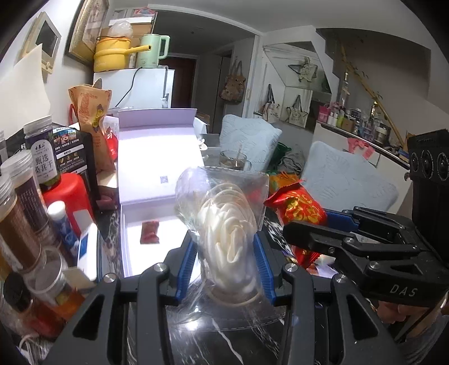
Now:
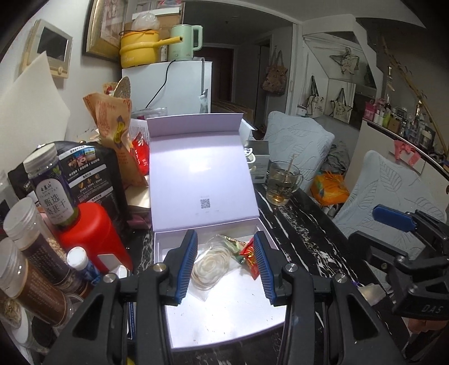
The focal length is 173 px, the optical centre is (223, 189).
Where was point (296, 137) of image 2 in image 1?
[248, 136]
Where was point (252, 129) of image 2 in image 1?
[206, 124]
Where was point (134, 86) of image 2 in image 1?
hidden
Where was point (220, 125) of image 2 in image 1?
[177, 119]
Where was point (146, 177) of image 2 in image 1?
[114, 163]
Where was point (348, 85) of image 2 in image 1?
[304, 92]
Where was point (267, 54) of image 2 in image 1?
[228, 65]
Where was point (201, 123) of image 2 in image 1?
[161, 117]
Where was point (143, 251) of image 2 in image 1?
[110, 226]
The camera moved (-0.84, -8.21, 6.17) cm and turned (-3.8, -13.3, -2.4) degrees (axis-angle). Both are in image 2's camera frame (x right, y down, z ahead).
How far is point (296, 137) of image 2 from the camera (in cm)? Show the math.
Same point in image 1: (248, 136)
Lens distortion: too large to triangulate
Depth ≈ 74.0 cm
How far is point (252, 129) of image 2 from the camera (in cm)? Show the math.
Same point in image 1: (206, 124)
Lens distortion: small
With the camera's turn undone = (206, 124) rotated by (3.8, 13.3, 2.4) degrees = (250, 110)
Shift in y = 110 - 129 = -19 px
Pixels from centre = 110 - 189 = -79 px
Depth = (focal length × move down - pixels from centre × move ahead) / shift = (173 × (-8.21) - (-79) × 6.17) / (-19) = (-1420.33 - (-487.43)) / (-19) = -932.9 / (-19) = 49.1 cm
